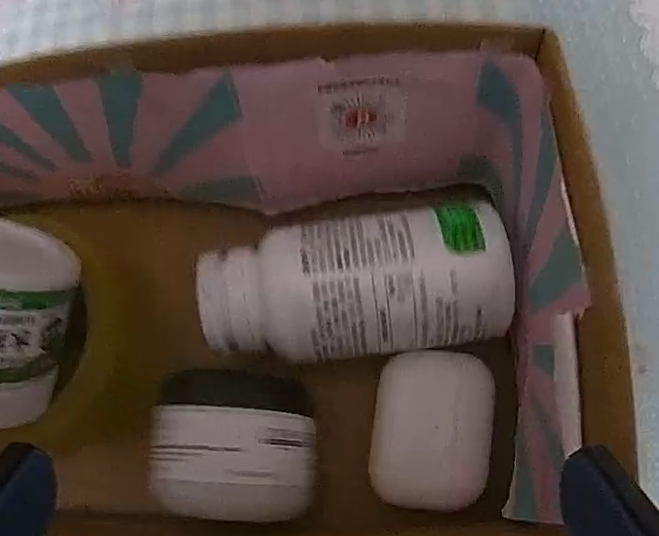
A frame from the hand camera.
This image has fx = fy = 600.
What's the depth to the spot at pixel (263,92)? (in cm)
Roughly 17.9 cm

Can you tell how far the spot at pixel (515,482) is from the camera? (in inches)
Roughly 7.5 in

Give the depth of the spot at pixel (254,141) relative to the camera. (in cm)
Roughly 20.1 cm

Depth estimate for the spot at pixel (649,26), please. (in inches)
Roughly 10.2 in

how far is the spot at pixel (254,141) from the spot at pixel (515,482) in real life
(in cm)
Roughly 14.9 cm

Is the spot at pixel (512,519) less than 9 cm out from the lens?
No

